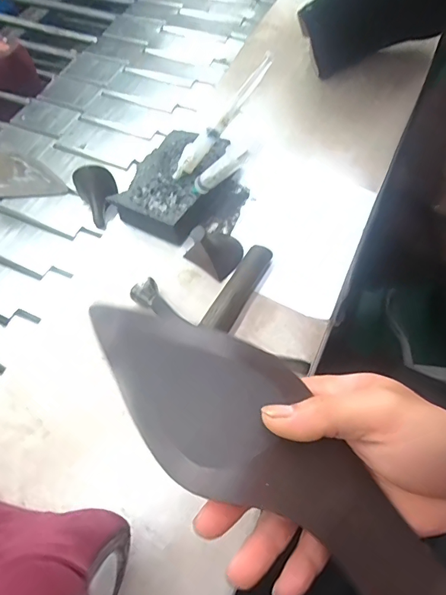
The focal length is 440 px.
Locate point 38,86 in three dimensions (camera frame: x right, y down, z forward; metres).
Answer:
(-0.301, -0.343, 0.713)

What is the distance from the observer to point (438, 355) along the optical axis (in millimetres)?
1071

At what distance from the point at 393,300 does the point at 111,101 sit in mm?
763

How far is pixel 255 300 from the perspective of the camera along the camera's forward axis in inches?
16.44

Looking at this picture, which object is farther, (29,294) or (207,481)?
(29,294)

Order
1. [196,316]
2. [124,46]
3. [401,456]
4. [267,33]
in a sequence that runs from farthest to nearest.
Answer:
[124,46], [267,33], [196,316], [401,456]

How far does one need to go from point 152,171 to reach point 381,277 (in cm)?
56.9

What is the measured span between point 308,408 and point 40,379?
0.859 feet

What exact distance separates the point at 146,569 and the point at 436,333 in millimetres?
935

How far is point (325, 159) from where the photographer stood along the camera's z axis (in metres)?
0.530

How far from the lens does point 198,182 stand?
418 millimetres

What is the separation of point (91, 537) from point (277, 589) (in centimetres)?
9.9

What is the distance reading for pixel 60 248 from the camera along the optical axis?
53.1 cm

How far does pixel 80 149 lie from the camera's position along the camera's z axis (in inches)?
24.35

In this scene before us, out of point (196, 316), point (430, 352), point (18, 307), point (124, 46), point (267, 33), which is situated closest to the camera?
point (196, 316)

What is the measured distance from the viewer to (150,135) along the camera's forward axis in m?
0.631

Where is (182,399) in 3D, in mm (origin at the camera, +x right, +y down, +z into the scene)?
(-22, 57, 243)

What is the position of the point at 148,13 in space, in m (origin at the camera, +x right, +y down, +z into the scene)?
(-0.138, -0.528, 0.812)

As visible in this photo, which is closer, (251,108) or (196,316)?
(196,316)

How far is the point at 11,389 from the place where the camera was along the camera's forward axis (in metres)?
0.386

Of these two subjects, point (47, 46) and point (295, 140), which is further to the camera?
point (47, 46)

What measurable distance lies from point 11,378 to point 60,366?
2.05 inches

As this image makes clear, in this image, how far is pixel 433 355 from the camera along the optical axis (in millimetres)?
1078
